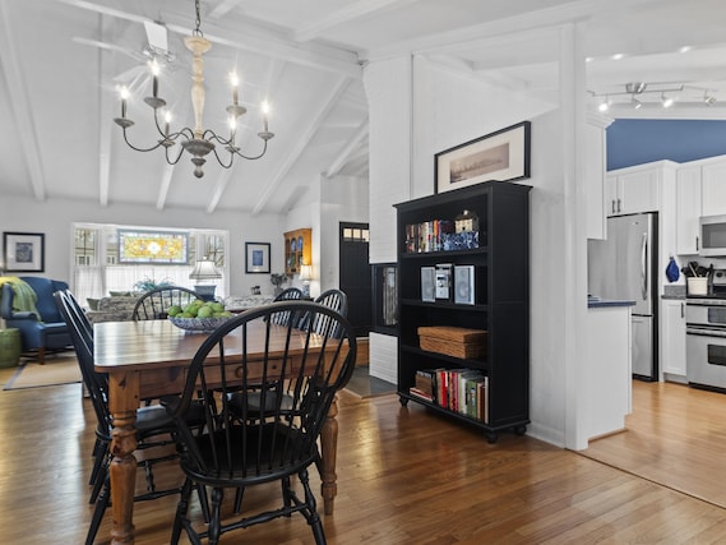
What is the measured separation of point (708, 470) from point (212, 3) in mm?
5077

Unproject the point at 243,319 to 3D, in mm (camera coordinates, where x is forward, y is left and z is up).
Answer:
(1314, 358, -141)

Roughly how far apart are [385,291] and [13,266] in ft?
20.8

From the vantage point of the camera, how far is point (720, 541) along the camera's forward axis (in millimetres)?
1815

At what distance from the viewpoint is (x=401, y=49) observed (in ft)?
14.2

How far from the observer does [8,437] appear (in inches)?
116

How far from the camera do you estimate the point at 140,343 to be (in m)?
1.96

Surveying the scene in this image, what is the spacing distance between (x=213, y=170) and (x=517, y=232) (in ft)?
19.2

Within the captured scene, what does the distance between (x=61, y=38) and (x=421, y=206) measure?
4.07 metres

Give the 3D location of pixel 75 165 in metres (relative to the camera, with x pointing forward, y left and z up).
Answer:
(6.59, 4.31, 1.61)

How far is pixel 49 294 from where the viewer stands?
653 cm

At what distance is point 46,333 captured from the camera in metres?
5.67

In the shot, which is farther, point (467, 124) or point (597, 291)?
point (597, 291)

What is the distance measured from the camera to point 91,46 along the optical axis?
15.1ft

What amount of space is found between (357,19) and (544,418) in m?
3.44

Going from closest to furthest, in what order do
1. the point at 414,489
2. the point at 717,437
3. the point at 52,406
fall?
the point at 414,489 → the point at 717,437 → the point at 52,406

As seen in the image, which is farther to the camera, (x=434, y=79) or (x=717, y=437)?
(x=434, y=79)

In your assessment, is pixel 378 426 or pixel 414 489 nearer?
pixel 414 489

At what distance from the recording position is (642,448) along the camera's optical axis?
9.17 feet

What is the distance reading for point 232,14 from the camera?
14.1 ft

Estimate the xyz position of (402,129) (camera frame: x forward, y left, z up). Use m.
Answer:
(4.38, -0.39, 1.42)

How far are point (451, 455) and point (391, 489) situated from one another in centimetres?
60

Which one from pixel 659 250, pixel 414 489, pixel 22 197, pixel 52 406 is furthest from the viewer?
pixel 22 197
